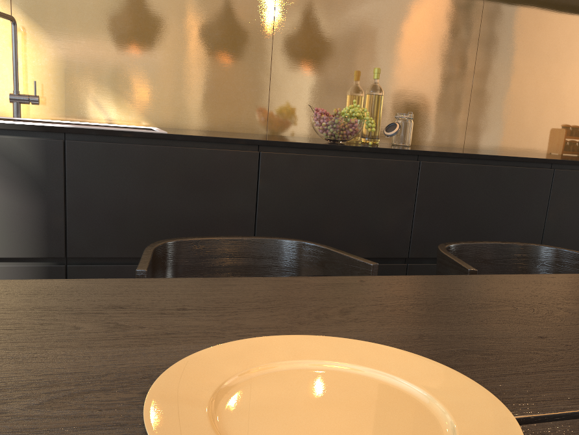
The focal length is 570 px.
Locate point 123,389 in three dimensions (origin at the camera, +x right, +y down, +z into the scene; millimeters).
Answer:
(-170, 176, 580)

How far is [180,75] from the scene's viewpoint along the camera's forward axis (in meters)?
2.56

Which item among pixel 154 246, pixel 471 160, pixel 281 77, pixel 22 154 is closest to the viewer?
pixel 154 246

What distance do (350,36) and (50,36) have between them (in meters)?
1.31

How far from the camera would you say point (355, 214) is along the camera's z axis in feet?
7.07

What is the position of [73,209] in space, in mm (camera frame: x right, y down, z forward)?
(-696, -24, 1857)

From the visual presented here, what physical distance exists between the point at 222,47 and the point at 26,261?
4.19 feet

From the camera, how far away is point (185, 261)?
1.36 meters

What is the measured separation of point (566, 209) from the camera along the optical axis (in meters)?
2.44

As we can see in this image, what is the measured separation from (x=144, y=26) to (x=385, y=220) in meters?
1.31

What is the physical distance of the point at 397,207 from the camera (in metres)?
2.20

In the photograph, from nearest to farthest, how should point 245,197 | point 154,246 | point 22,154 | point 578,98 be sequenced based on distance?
point 154,246 < point 22,154 < point 245,197 < point 578,98

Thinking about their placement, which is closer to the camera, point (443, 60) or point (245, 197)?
point (245, 197)

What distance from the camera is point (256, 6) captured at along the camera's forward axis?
2607 millimetres

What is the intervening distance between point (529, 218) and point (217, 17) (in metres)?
1.59

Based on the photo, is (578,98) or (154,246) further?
(578,98)

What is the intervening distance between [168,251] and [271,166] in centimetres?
78

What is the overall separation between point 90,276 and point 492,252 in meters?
1.27

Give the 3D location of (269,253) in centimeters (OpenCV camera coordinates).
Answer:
(-5, 9, 144)

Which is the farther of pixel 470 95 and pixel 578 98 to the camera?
pixel 578 98

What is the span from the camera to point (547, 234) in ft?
7.98

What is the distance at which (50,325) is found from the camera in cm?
74

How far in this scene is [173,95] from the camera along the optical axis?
2.57 metres
